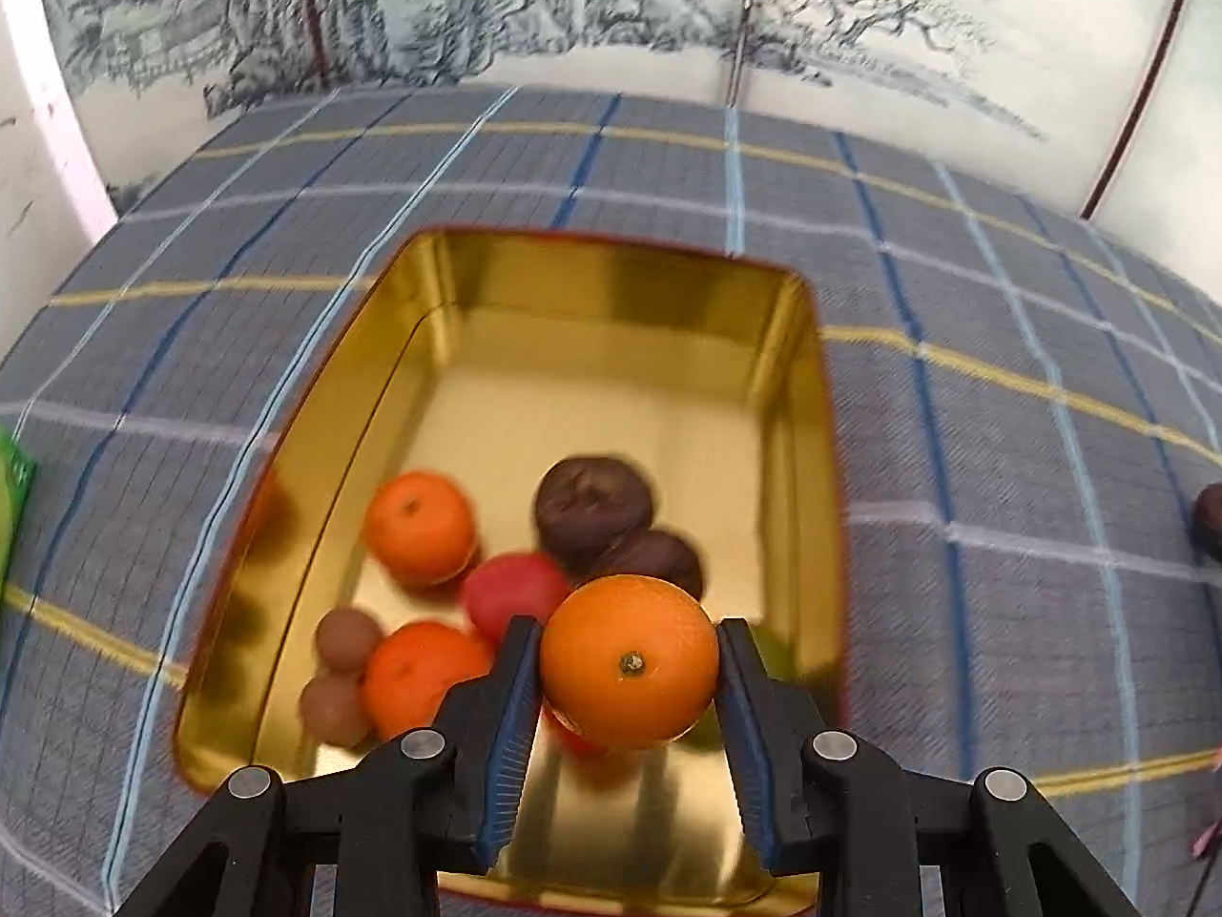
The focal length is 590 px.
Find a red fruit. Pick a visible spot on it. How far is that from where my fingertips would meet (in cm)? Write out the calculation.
Where the fingertips would meet: pixel (624, 632), depth ≈ 13.1 cm
Red fruit: pixel (514, 593), depth ≈ 16.7 cm
Forward = object depth - fingertip depth = 16.7 - 13.1 = 3.6 cm
Right of the fingertips ≈ -3.2 cm
Down from the fingertips ≈ -0.2 cm
Straight-line distance = sqrt(forward^2 + right^2 + down^2) = sqrt(3.6^2 + (-3.2)^2 + (-0.2)^2) = 4.8 cm
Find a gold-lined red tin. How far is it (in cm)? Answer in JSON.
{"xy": [614, 283], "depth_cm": 25.2}
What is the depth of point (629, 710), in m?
0.10
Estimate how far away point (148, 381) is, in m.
0.24
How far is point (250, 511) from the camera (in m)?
0.15
